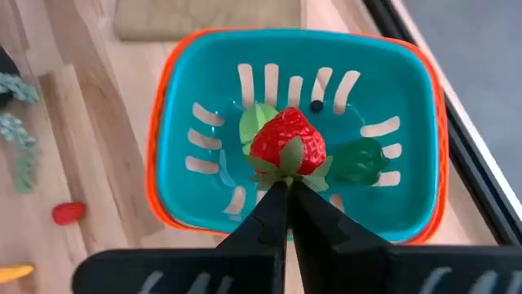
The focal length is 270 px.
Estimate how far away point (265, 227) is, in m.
0.067
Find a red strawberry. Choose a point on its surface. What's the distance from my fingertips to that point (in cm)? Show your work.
Where the fingertips would meet: pixel (292, 192), depth ≈ 10.9 cm
Red strawberry: pixel (68, 211), depth ≈ 27.1 cm
Forward = object depth − fingertip depth = 27.1 − 10.9 = 16.2 cm
Right of the fingertips ≈ -21.6 cm
Down from the fingertips ≈ 4.9 cm
Total distance = √(forward² + right² + down²) = √(16.2² + (-21.6)² + 4.9²) = 27.4 cm
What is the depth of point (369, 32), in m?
0.317
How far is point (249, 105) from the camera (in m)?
0.301
